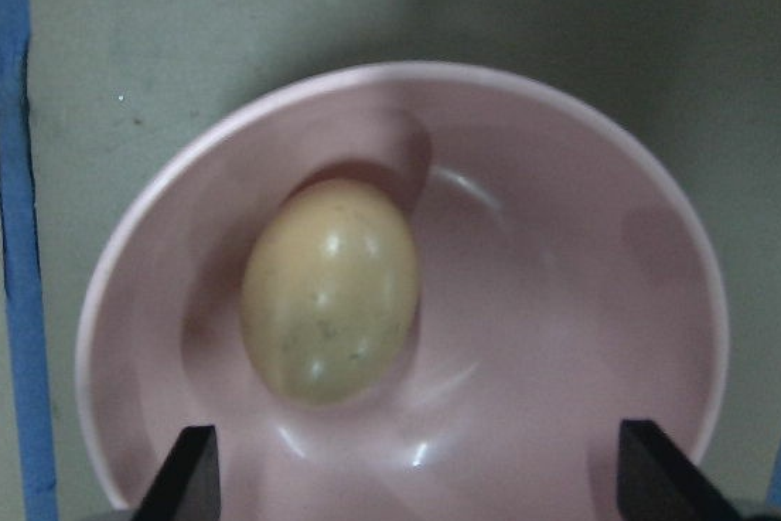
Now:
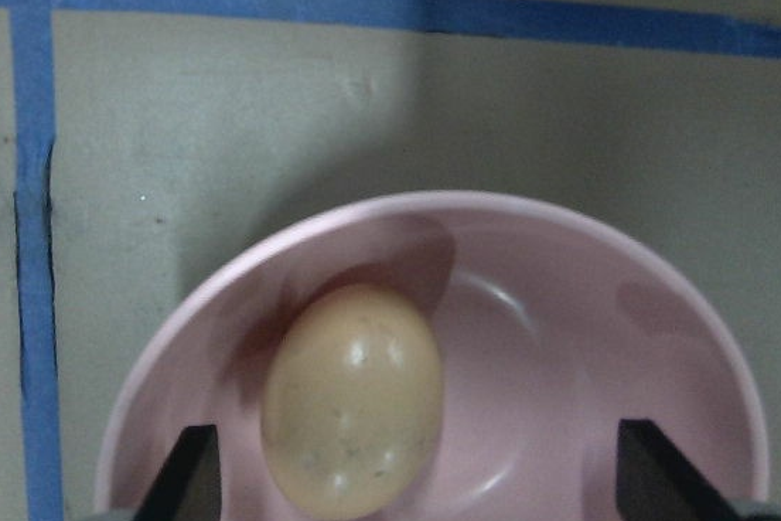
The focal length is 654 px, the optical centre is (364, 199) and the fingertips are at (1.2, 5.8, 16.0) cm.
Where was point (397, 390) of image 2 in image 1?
[372, 276]
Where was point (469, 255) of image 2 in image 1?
[448, 152]
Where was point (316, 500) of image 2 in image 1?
[294, 383]
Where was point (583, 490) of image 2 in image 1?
[555, 387]
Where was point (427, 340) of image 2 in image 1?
[404, 230]
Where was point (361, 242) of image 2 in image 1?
[337, 130]
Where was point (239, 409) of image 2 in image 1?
[220, 306]
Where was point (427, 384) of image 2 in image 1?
[403, 271]
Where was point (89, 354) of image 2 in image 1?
[72, 256]
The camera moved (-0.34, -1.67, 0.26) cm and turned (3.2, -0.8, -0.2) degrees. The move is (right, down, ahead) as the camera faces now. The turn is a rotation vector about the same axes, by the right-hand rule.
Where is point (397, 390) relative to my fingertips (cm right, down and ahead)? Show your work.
In image 1: (372, 276)
Lens distortion: small
With the camera's turn undone = (372, 276) rotated by (-3.2, 0.8, 0.2) degrees = (381, 313)
Parallax in y = 313 − 390 = -77 px
Pixels from centre = 313 − 199 = 114 px
Depth = (focal length × move down − pixels from centre × move ahead) ÷ parallax = (654 × (-1.67) − 114 × 0.26) ÷ (-77) = (-1092.18 − 29.64) ÷ (-77) = -1121.82 ÷ (-77) = 14.6 cm
Right of the camera = (x − centre x) × depth ÷ focal length = (397 − 364) × 14.6 ÷ 654 = 0.7 cm
Down from the camera = (y − centre y) × depth ÷ focal length = (390 − 199) × 14.6 ÷ 654 = 4.3 cm
Offset = (right, down, depth) − fingertips = (0.7, 4.3, 14.6) − (1.2, 5.8, 16.0) = (-0.5, -1.5, -1.4) cm
Between the fingers? maybe
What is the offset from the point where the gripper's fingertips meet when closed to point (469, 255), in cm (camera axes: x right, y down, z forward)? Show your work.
In image 1: (448, 152)
Lens distortion: small
With the camera's turn undone = (448, 152) rotated by (-3.2, 0.8, 0.2) degrees = (457, 189)
Parallax in y = 189 − 255 = -66 px
Pixels from centre = 189 − 199 = -10 px
Depth = (focal length × move down − pixels from centre × move ahead) ÷ parallax = (654 × (-1.67) − (-10) × 0.26) ÷ (-66) = (-1092.18 − (-2.6)) ÷ (-66) = -1089.58 ÷ (-66) = 16.5 cm
Right of the camera = (x − centre x) × depth ÷ focal length = (469 − 364) × 16.5 ÷ 654 = 2.6 cm
Down from the camera = (y − centre y) × depth ÷ focal length = (255 − 199) × 16.5 ÷ 654 = 1.4 cm
Offset = (right, down, depth) − fingertips = (2.6, 1.4, 16.5) − (1.2, 5.8, 16.0) = (1.4, -4.4, 0.5) cm
Between the fingers? no
